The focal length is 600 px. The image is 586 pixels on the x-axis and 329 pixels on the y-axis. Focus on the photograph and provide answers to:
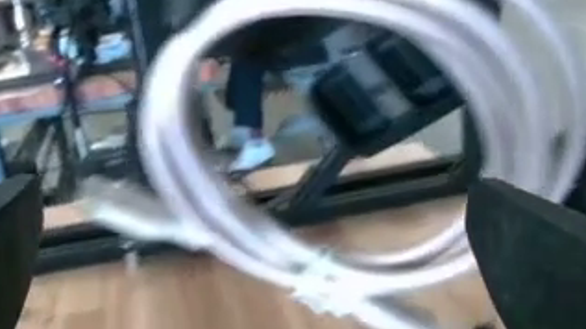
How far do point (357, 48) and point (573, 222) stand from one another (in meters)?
0.16

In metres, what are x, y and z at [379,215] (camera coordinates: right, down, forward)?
(0.096, 0.057, 0.719)

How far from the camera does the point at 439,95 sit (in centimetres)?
25.1

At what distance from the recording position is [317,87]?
255 millimetres

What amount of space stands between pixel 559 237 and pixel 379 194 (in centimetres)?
63.9

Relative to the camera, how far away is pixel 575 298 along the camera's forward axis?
0.09 meters

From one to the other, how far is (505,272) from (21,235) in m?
0.08

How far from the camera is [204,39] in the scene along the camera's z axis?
0.18 metres

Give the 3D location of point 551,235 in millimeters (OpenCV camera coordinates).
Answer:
(36, 10, 93)

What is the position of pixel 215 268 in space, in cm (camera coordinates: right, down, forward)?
(-8.4, 10.9, 63.9)

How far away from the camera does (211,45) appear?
18.3cm

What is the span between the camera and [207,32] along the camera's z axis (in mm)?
177

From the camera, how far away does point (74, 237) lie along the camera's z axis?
69.1 centimetres

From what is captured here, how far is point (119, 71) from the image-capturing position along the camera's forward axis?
172.4 centimetres

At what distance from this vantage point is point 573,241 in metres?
0.09
